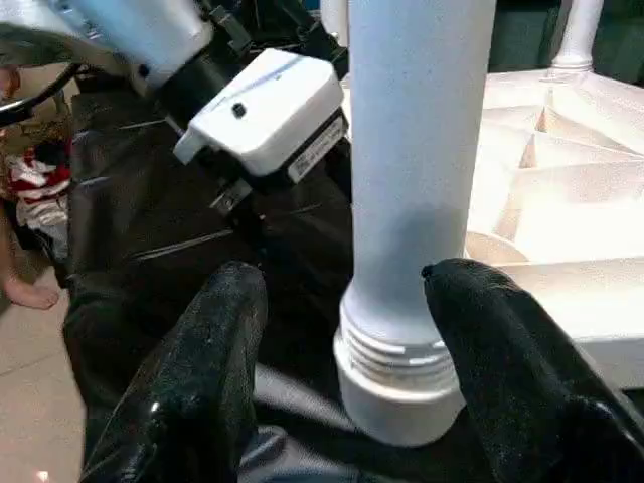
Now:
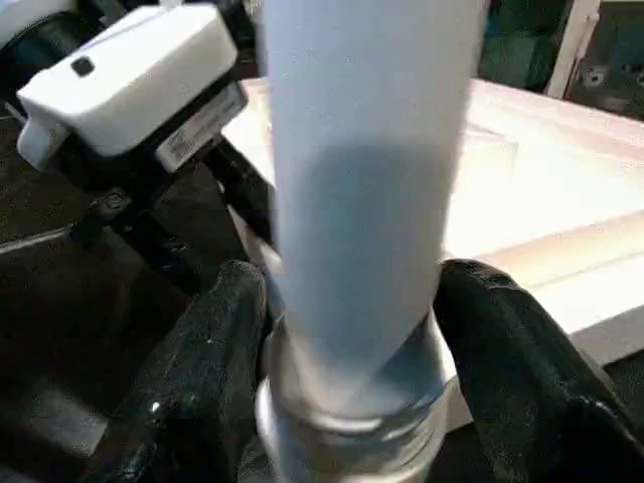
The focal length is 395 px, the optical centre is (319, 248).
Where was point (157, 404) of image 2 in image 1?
on the gripper
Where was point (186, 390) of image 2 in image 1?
on the gripper
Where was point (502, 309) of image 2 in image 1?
on the gripper
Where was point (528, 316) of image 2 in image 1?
on the gripper
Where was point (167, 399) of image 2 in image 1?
on the gripper
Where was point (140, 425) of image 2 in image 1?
on the gripper
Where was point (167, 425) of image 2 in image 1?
on the gripper
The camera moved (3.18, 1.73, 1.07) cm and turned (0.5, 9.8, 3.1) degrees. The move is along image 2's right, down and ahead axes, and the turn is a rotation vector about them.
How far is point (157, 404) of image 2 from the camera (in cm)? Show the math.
In image 1: it moves with the camera, so can't triangulate
Depth by eye ≈ 5.0 cm
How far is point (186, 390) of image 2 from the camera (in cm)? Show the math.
In image 1: it moves with the camera, so can't triangulate
Depth by eye ≈ 5.1 cm
